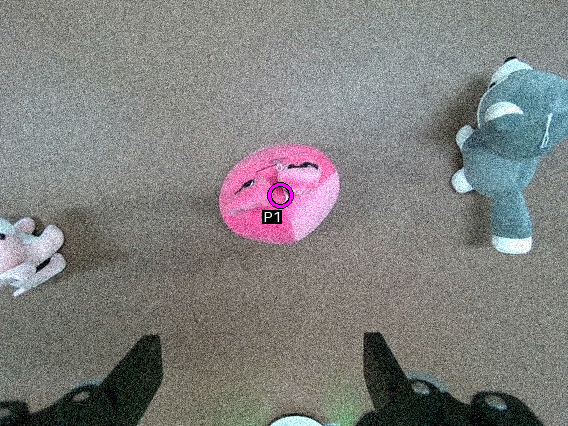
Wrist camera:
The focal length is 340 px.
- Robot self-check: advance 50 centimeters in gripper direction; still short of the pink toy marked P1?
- no
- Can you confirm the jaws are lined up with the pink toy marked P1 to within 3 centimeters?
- no
